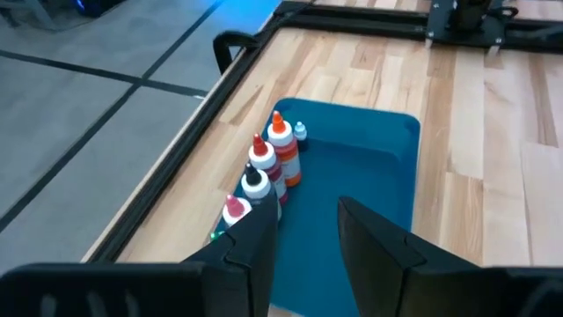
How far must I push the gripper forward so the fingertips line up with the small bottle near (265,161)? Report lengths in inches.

7.2 inches

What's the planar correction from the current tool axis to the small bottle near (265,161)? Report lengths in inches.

left by 1.2 inches / down by 1.8 inches

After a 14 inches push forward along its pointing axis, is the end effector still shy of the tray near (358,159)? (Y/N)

N

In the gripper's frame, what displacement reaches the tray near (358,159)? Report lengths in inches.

right by 3.7 inches / down by 3.2 inches / forward by 11.1 inches

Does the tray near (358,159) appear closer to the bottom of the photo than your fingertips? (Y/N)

N

